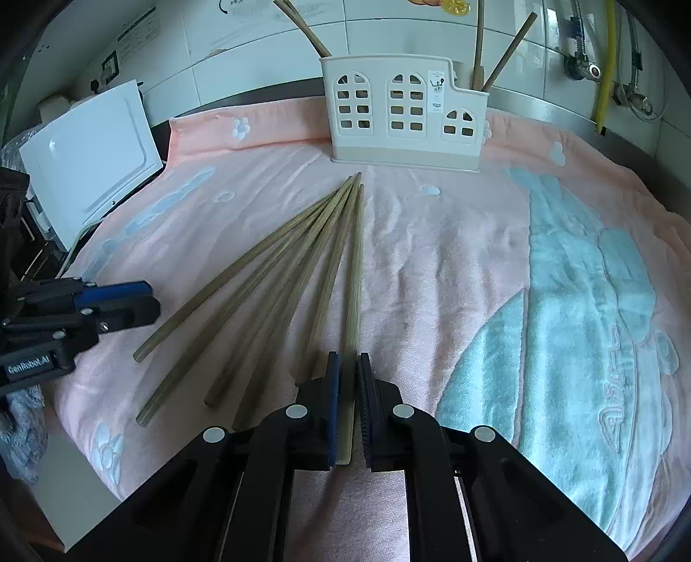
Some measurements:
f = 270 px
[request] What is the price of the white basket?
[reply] The photo cannot show its price.
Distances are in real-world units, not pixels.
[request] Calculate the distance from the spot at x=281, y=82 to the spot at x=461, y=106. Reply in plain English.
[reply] Somewhere around 12.9 inches.
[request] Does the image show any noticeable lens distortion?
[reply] Yes, the image has a wide-angle distortion that makes straight edges appear curved.
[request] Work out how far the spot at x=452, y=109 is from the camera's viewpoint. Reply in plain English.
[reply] 8.9 inches.
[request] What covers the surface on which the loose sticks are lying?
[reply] The sticks are lying on a pale pink cloth with light blue designs.
